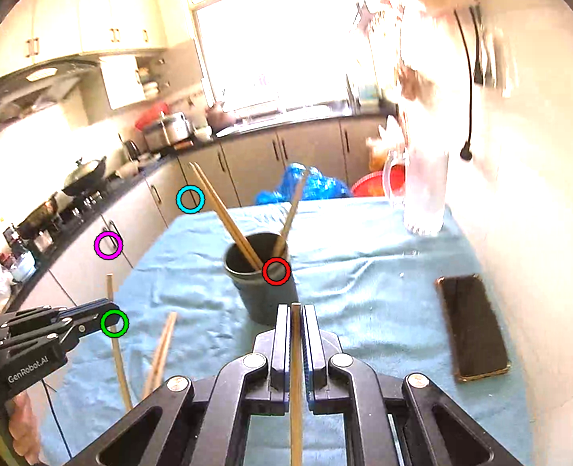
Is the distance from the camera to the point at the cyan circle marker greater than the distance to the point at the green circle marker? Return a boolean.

true

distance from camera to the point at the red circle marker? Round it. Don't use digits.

twenty-eight centimetres

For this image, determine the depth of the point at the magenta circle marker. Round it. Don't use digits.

ninety-eight centimetres

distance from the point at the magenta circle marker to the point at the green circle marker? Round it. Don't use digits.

one hundred eleven centimetres

